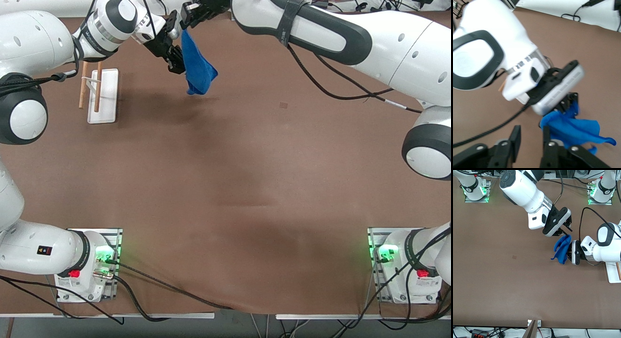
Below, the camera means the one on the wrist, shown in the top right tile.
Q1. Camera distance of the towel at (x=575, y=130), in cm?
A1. Around 19.7 cm.

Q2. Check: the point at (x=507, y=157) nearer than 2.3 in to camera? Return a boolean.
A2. False

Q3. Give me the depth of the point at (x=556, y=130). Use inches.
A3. Around 7.4 in.

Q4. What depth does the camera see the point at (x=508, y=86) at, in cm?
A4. Around 25.9 cm.

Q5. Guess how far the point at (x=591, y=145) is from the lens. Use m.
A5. Around 0.466 m.

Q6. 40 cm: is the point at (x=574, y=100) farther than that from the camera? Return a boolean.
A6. False

